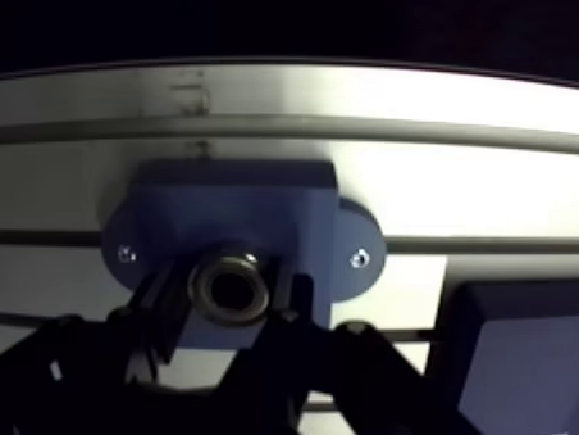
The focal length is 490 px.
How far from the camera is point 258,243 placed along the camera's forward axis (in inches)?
7.05

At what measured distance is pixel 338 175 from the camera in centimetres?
19.2

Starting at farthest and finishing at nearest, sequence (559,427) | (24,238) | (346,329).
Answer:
1. (559,427)
2. (24,238)
3. (346,329)

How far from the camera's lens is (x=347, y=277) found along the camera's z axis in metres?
0.198

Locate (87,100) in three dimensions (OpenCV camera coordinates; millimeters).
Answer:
(-81, -46, 180)

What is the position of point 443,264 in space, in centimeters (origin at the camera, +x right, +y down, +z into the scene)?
(6.8, 2.1, 20.8)

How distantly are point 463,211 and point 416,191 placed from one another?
2.3cm

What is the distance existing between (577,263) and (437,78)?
0.116m

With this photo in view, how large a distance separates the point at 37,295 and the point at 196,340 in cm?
9.3

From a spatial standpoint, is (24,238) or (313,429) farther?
(313,429)

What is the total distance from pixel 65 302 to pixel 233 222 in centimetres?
10.9

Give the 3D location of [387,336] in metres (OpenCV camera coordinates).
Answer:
(0.047, 0.058, 0.231)

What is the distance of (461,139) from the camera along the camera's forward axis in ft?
0.622

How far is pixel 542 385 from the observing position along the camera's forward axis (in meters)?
0.234

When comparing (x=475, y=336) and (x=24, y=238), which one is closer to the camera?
(x=475, y=336)

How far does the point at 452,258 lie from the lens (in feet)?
0.680

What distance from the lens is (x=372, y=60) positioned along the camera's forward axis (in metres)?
0.177

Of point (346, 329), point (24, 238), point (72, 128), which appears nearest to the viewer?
point (346, 329)

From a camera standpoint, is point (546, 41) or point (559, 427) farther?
point (559, 427)

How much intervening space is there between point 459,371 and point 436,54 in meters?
0.138

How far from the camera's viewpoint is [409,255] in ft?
0.680

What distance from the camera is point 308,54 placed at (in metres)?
0.177

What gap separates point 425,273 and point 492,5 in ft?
0.386
